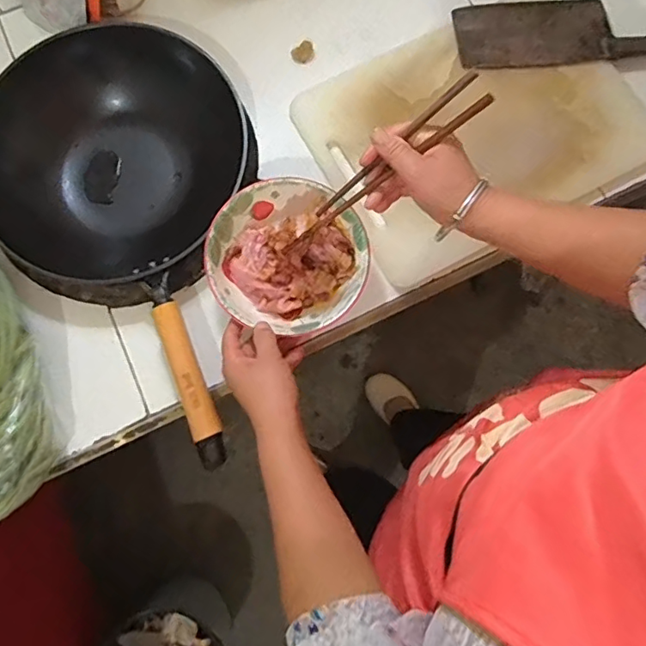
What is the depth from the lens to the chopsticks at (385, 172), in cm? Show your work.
Opposite edges: (292, 256), (486, 94)
True size parallel to the image plane ~ 23.2 cm
Size in the image = sqrt((486 - 292)**2 + (256 - 94)**2) = 253 px
Focal length ~ 530 px
Depth = focal length * true size / size in the image = 530 * 23.2 / 253 = 48.6 cm
